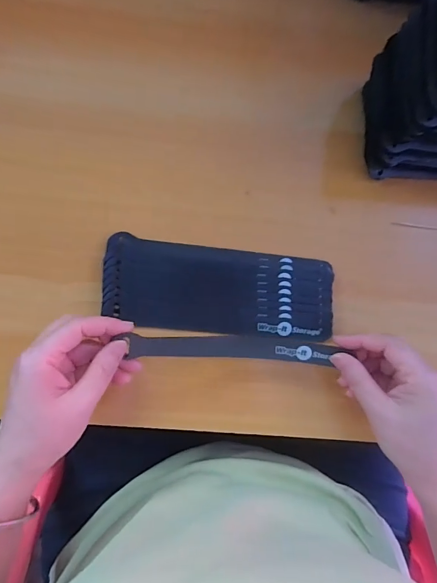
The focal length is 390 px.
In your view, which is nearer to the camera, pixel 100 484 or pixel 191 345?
pixel 191 345

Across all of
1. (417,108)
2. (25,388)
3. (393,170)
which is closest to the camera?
(25,388)

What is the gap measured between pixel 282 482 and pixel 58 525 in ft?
0.763

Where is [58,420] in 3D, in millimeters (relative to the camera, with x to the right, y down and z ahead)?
(-107, 86, 260)

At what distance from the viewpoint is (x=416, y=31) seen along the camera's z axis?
29.6 cm

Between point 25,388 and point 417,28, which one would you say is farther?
point 417,28

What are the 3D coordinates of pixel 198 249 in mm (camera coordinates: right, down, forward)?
(-19, -38, 354)

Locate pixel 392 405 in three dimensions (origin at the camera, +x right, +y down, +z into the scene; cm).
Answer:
(13.2, 8.6, 29.3)

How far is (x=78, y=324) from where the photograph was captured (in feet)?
0.893

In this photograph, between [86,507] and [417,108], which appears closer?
[417,108]

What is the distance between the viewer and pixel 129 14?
0.378m

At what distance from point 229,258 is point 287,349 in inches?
3.79

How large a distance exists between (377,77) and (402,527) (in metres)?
0.447

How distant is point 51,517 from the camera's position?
0.393 meters

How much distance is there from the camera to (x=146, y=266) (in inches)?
13.47

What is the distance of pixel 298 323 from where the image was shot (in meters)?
0.347

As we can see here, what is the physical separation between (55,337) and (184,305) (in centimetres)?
11.8

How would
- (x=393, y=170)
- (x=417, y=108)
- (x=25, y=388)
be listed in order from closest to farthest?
(x=25, y=388) < (x=417, y=108) < (x=393, y=170)

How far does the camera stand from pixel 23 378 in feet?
0.835

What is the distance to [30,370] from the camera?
0.839ft

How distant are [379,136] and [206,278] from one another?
0.632ft

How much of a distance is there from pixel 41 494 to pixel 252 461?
194 millimetres

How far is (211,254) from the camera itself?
0.354 metres
